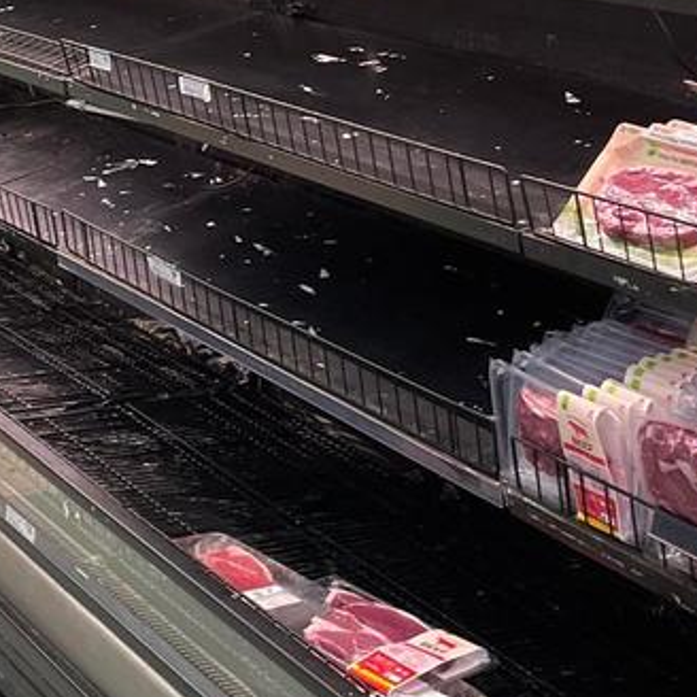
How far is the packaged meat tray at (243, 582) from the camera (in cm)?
264.6
